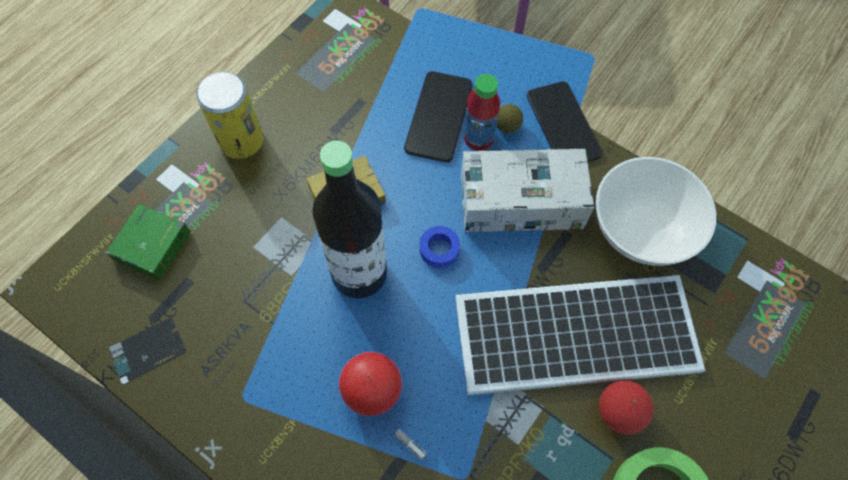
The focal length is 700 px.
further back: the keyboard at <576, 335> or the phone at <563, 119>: the phone
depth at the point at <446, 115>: 104.6 cm
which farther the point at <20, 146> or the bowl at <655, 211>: the point at <20, 146>
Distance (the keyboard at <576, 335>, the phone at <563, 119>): 33.6 cm
